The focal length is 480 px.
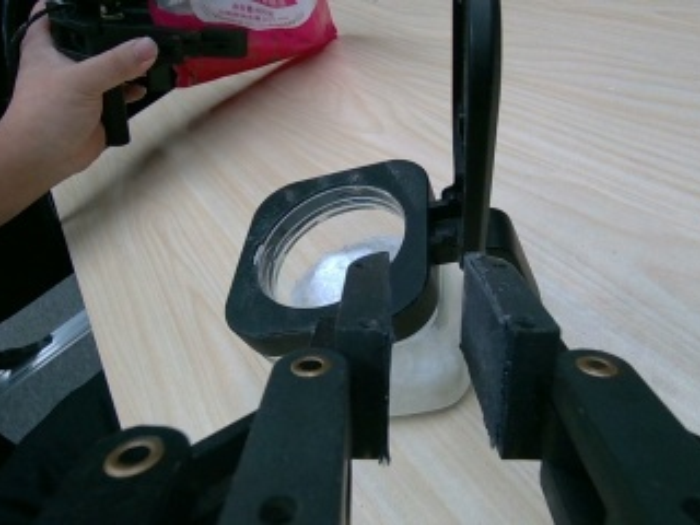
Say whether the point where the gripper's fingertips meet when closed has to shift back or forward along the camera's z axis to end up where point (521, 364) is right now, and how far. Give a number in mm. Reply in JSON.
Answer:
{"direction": "back", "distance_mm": 38}

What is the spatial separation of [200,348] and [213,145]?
21.0cm

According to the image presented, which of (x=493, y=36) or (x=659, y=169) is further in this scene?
(x=659, y=169)

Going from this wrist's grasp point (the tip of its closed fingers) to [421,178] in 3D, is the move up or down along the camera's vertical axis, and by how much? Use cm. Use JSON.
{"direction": "up", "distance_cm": 4.0}

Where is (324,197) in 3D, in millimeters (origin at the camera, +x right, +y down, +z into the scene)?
(-10, -26, 191)

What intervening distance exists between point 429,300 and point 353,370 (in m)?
0.08

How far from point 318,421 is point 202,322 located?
245 millimetres

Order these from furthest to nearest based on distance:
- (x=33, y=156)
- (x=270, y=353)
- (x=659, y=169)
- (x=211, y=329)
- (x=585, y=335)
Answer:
(x=33, y=156) > (x=211, y=329) > (x=659, y=169) > (x=585, y=335) > (x=270, y=353)

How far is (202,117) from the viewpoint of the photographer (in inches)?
18.17

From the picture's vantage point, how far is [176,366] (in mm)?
278

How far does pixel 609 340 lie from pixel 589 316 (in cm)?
1.4

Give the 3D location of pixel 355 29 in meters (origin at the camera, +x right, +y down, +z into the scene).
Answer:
(0.006, -0.226, 0.460)

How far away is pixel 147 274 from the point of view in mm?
341

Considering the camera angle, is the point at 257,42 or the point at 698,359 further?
the point at 257,42

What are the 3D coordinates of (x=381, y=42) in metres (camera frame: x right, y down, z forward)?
(0.029, -0.197, 0.425)

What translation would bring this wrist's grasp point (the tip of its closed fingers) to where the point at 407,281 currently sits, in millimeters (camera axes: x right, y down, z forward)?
(1, -3, 36)

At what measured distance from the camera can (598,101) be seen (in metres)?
0.28

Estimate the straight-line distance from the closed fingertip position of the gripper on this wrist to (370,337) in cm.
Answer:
3.9

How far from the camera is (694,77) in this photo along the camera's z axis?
26.0 centimetres

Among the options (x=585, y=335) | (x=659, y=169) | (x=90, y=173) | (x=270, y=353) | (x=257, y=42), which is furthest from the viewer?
(x=90, y=173)

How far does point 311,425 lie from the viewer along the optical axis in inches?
2.38

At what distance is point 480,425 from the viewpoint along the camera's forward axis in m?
0.19

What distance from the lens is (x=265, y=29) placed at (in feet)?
1.33

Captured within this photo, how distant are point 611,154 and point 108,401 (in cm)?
39.7

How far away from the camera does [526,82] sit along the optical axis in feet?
1.03

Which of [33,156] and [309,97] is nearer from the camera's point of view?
[33,156]

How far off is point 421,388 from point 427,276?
59 mm
